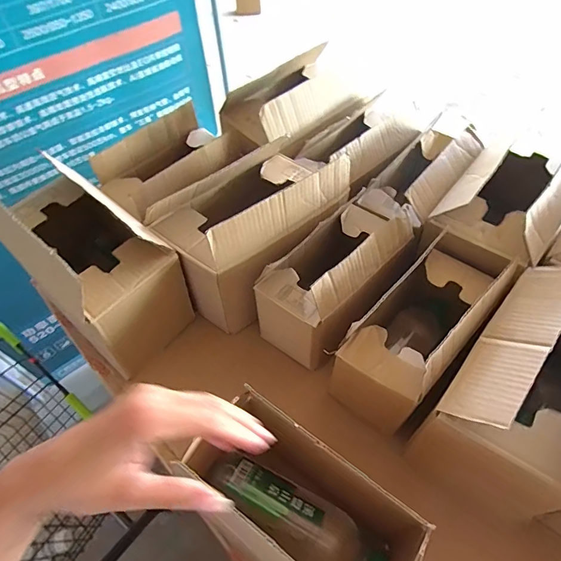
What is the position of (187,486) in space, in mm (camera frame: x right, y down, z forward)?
(-57, 126, 246)

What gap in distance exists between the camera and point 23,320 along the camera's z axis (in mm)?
1068

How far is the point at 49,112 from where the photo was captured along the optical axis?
79.8 cm

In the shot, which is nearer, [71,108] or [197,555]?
[71,108]

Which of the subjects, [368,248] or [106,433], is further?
[368,248]

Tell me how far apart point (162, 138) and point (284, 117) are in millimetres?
193

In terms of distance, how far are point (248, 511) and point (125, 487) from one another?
21.6cm

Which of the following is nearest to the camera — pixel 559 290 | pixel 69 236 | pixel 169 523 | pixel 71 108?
pixel 559 290

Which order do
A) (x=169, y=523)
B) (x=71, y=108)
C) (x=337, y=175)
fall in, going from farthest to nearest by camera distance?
(x=169, y=523), (x=71, y=108), (x=337, y=175)

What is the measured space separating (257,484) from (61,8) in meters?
0.840

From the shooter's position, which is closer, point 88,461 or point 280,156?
point 88,461

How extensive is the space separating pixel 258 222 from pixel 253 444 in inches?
10.28

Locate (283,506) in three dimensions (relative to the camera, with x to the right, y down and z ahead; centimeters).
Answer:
(0.3, 23.2, 41.0)

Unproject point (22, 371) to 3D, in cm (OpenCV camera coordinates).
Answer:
(-50.9, 18.0, 79.2)

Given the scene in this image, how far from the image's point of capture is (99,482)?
0.237 meters

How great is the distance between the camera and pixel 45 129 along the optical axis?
2.656 feet

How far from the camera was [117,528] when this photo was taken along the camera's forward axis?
0.901 metres

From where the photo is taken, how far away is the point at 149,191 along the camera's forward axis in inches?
21.03

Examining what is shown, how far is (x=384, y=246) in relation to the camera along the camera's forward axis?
19.92 inches

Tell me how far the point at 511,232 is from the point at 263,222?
30.1 cm

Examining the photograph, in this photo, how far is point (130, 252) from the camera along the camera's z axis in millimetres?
492

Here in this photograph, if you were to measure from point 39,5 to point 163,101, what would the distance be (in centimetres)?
28.5

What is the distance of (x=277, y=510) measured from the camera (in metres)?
0.410
